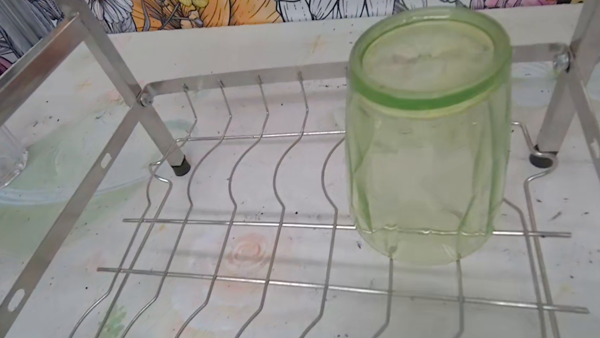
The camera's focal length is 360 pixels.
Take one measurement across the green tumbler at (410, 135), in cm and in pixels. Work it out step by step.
Actual span ≈ 6.9 cm
Endpoints: (346, 134), (510, 138)
Apparent span = √((510 − 346)² + (138 − 134)²) = 164 px
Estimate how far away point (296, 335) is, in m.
0.24
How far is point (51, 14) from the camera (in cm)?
64.4
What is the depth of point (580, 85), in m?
0.20
